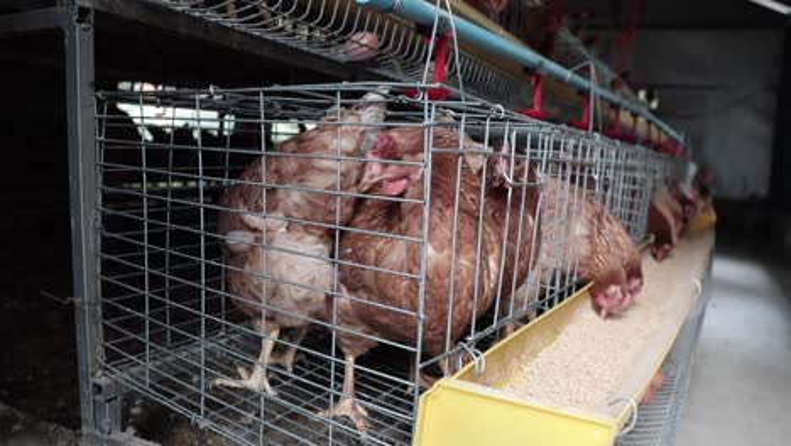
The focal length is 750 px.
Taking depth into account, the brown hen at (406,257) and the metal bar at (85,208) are 414 mm apart.
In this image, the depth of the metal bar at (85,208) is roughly 949 mm.
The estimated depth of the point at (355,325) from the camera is 1007 mm.
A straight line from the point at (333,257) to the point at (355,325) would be 96 mm long.
